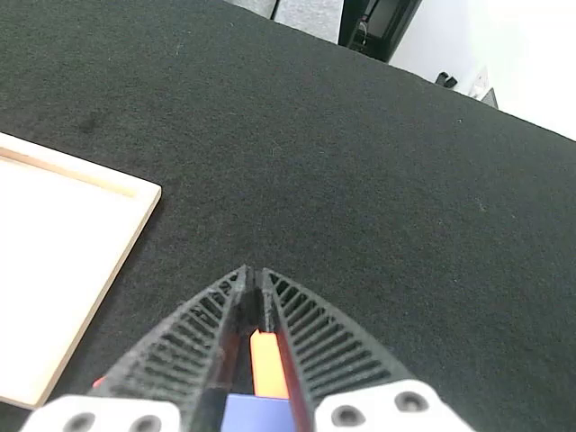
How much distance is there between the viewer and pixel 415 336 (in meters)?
0.219

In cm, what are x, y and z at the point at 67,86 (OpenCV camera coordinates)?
(-13.3, -7.6, 25.4)

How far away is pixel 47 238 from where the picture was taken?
7.59 inches

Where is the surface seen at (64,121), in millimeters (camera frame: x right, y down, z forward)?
(-126, -51, 238)

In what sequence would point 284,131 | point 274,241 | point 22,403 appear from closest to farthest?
1. point 22,403
2. point 274,241
3. point 284,131

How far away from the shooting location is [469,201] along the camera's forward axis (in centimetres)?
29.5

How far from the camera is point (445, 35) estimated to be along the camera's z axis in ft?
3.427

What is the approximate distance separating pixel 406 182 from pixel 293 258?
0.368 feet

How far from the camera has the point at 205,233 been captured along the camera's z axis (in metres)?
0.220

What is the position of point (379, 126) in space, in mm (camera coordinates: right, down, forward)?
(75, -65, 317)

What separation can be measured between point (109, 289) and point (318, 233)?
0.378 feet

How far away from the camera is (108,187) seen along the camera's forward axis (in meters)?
0.216

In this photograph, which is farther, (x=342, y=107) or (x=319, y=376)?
(x=342, y=107)

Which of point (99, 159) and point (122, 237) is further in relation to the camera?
point (99, 159)

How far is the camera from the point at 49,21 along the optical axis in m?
0.287

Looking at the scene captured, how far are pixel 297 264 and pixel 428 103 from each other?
0.214 metres

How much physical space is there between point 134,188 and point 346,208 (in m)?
0.126

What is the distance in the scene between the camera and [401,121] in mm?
328

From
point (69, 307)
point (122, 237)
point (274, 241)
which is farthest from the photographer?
point (274, 241)

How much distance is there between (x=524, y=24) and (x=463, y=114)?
0.696 metres

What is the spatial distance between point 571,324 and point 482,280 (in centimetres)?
6.3

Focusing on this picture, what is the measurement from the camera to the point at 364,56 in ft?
1.217

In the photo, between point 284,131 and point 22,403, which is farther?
point 284,131
